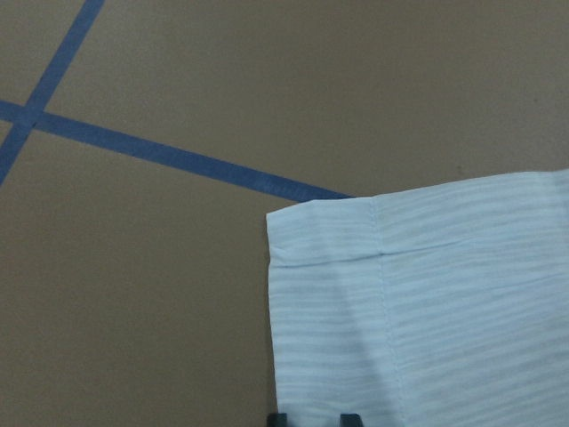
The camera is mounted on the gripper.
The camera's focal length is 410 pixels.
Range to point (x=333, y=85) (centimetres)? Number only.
20.8

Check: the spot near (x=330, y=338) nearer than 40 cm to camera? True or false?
True

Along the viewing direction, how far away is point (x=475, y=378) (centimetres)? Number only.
16.2

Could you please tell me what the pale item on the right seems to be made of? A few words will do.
Fabric, probably woven cloth

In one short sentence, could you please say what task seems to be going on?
The robot may be about to handle or fold the pale item lying on the brown surface.

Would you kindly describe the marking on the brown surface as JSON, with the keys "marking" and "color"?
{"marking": "crossing straight lines", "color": "dark blue"}

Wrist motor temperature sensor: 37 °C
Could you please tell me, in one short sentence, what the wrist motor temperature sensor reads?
The wrist motor temperature sensor reads 37 °C.

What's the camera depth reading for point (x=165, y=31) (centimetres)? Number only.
21.8

